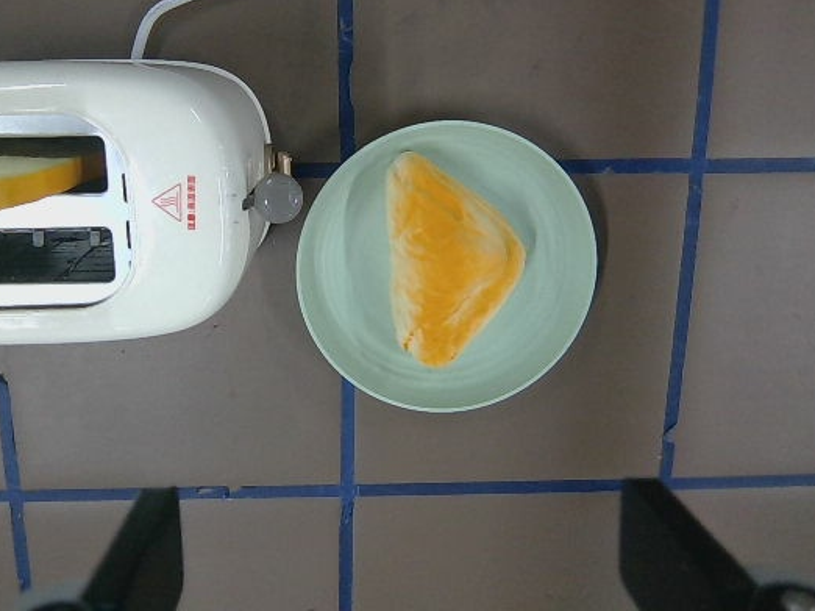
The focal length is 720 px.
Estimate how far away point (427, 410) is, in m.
0.496
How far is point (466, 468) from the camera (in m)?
0.536
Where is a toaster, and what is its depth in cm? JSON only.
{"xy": [139, 252], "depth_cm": 33.2}
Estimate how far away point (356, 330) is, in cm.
50.3
